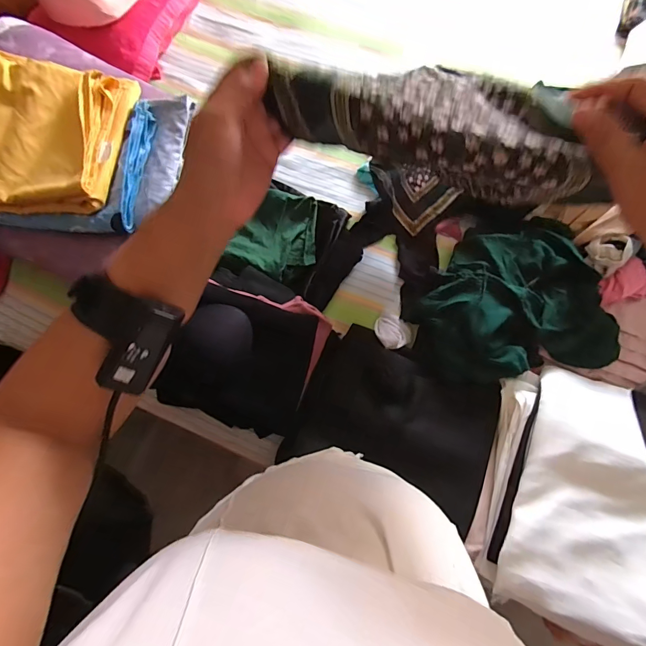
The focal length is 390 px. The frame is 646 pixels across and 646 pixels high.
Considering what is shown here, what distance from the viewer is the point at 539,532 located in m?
0.622

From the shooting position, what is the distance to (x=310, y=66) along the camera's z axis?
29.4 cm

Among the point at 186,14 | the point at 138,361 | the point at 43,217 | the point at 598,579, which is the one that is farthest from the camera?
the point at 186,14

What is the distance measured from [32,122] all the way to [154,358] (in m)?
0.794

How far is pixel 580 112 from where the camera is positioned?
245mm

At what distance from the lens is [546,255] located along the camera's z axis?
2.346 feet

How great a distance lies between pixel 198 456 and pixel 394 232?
33.75 inches

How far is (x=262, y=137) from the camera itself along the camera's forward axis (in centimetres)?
31.6

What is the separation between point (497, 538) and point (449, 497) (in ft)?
0.313

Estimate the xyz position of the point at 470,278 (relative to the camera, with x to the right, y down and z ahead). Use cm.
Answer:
(29.3, -9.0, 73.6)

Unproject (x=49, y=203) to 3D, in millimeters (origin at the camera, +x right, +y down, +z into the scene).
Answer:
(-506, -228, 753)

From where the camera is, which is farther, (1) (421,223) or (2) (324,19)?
(2) (324,19)

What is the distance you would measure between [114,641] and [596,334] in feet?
2.662

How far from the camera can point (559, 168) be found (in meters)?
0.265

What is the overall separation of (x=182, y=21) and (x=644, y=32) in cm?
131.3

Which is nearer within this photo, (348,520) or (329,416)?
(348,520)

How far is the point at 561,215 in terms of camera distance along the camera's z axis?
752 mm

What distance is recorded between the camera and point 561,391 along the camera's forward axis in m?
0.687

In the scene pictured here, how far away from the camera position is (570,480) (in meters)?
0.630

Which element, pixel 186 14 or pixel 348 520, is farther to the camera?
pixel 186 14

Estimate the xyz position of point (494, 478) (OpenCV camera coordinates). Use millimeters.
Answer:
(309, 274, 687)

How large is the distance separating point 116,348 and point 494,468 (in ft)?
2.161

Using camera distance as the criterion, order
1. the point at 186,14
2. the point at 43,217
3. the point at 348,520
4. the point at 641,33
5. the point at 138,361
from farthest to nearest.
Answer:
the point at 186,14 > the point at 641,33 > the point at 43,217 > the point at 348,520 > the point at 138,361
